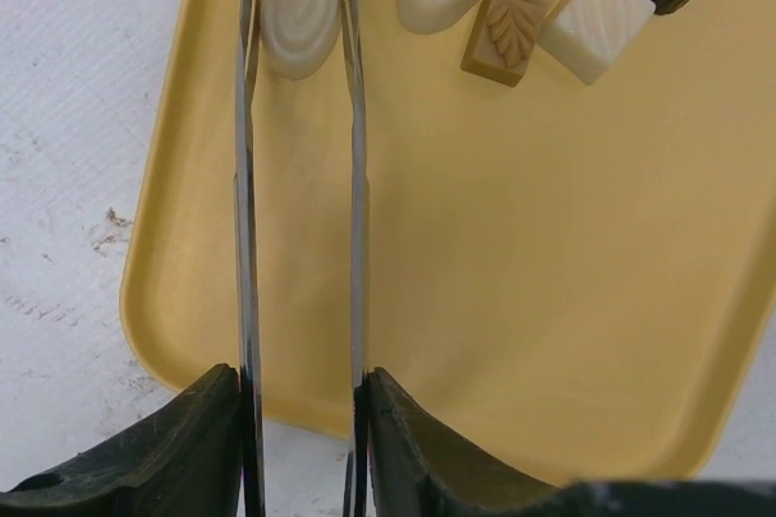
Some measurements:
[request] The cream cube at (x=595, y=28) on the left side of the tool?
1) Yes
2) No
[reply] 2) No
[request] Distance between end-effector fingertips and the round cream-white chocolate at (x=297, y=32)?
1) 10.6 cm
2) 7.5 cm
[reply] 1) 10.6 cm
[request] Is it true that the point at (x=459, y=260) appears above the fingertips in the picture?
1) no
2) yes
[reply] 2) yes
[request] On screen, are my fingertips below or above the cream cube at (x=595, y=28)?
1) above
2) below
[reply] 2) below
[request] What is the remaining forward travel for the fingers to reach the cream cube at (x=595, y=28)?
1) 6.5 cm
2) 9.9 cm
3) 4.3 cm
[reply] 2) 9.9 cm
